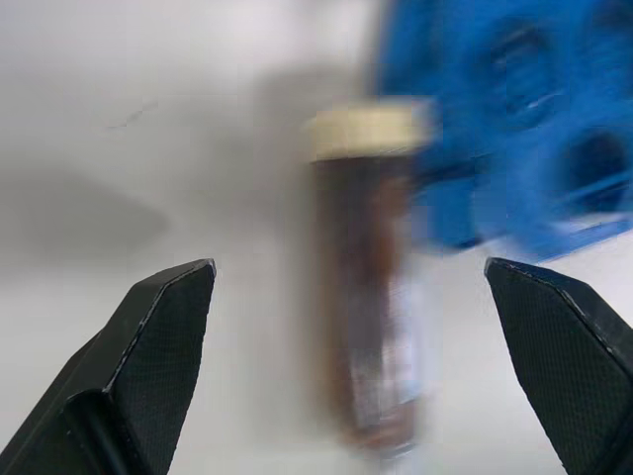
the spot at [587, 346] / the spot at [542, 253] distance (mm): 47
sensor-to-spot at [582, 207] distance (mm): 107
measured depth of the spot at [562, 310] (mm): 71
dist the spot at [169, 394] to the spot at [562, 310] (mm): 74
